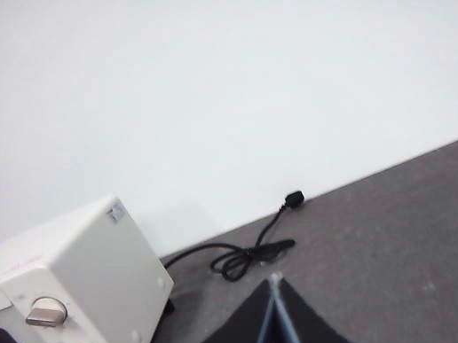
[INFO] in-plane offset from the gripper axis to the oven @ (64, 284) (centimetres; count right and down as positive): (-22.3, 15.4)
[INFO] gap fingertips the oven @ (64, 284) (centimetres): 37.1
